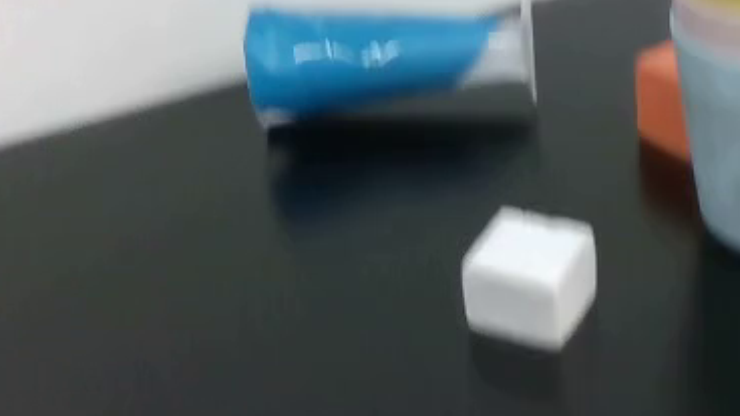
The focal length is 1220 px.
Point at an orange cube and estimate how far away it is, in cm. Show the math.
Position in the image: (658, 95)
Endpoints: (650, 49), (665, 152)
Apparent size = √((665 − 650)² + (152 − 49)²) = 104 px
Actual size ≈ 4.5 cm
Distance from the camera = focal length × actual size ÷ apparent size = 1220 × 4.5 ÷ 104 = 52.8 cm
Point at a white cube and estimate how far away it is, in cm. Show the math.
Position in the image: (533, 262)
Endpoints: (464, 265), (594, 291)
Apparent size = √((594 − 464)² + (291 − 265)²) = 133 px
Actual size ≈ 4.8 cm
Distance from the camera = focal length × actual size ÷ apparent size = 1220 × 4.8 ÷ 133 = 44.0 cm
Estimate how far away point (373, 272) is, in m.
0.474
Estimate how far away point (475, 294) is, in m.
0.427
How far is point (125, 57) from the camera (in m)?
0.626
